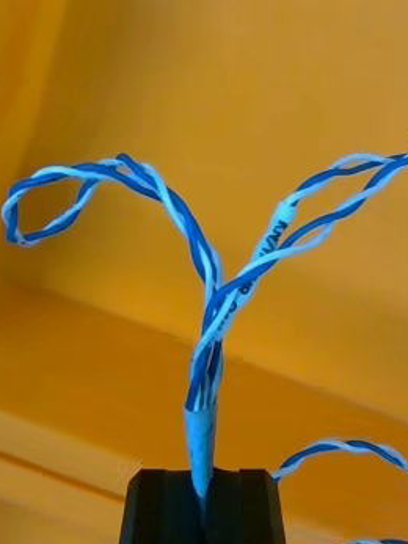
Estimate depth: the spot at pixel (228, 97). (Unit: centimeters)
About 20.9 centimeters from the camera.
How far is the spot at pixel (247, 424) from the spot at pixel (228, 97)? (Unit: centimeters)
About 11.6 centimeters.
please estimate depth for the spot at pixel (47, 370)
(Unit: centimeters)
21.8 centimeters or so.
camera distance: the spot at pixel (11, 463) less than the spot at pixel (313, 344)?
Yes.
